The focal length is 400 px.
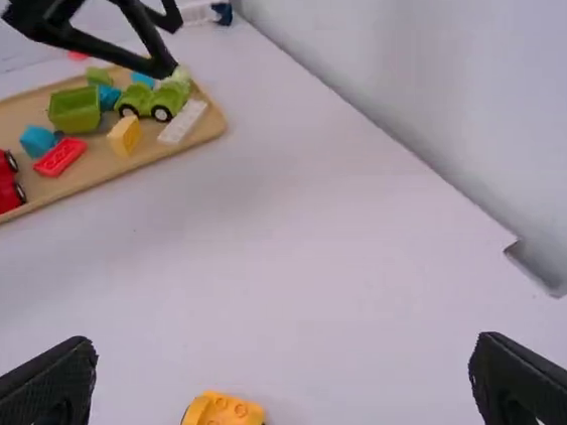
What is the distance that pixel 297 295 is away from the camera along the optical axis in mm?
382

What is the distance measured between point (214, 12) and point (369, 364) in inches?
28.25

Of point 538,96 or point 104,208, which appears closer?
point 538,96

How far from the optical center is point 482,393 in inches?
3.56

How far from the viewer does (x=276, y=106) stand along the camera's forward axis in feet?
1.95

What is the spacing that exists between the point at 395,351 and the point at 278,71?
49.3cm

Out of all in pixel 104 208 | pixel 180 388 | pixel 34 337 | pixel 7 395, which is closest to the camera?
pixel 7 395

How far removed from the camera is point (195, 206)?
462 millimetres

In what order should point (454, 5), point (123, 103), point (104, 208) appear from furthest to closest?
point (123, 103) → point (104, 208) → point (454, 5)

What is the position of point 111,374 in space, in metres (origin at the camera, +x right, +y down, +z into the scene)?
(-0.148, 0.139, 0.337)

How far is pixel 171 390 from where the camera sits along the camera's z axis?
32.7 cm

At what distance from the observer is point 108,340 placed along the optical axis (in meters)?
0.36

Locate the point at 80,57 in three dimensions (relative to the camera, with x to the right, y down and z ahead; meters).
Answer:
(-0.373, -0.283, 0.717)

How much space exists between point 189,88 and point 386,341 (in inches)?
18.53

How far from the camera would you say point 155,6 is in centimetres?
75.6

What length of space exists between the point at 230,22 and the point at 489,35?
0.55 m

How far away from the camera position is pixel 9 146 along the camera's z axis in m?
0.54

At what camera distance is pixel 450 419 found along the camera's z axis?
306 millimetres

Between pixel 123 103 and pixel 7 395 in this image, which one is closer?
pixel 7 395

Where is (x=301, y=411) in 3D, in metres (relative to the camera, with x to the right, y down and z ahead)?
(0.014, 0.158, 0.313)

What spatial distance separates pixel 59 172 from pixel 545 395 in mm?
552

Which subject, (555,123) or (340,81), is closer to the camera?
(555,123)

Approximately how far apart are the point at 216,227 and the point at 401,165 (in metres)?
0.24
